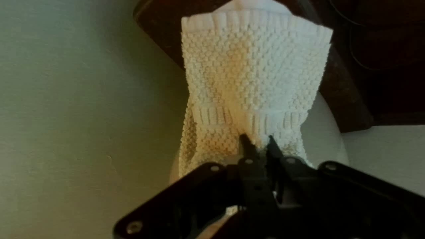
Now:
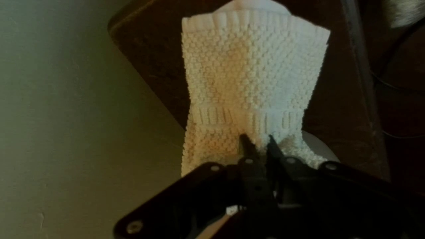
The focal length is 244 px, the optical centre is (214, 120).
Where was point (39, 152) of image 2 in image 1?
[101, 114]
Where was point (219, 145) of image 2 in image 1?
moved
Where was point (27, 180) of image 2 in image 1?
[97, 133]
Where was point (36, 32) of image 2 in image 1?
[84, 27]
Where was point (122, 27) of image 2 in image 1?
[141, 13]
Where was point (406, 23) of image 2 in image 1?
out of view
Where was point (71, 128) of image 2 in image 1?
[119, 96]
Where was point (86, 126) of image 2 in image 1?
[129, 94]
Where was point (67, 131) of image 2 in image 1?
[117, 98]
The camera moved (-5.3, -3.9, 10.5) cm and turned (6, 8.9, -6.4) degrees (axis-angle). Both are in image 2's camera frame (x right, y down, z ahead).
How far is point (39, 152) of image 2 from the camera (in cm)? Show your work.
Match in image 1: (101, 114)
Lens distortion: small
With the camera's turn undone = (101, 114) rotated by (-6, -8.9, 6.4) degrees = (51, 124)
Shift in y = 124 - 152 = -28 px
Pixels from centre = 124 - 120 = 4 px
Depth = (focal length * move down - pixels from centre * move ahead) / shift = (244 * (-3.9) - 4 * 10.5) / (-28) = (-951.6 - 42) / (-28) = -993.6 / (-28) = 35.5 cm
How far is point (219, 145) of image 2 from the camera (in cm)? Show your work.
Match in image 1: it moved, so can't triangulate
Depth by eye ~ 17.3 cm
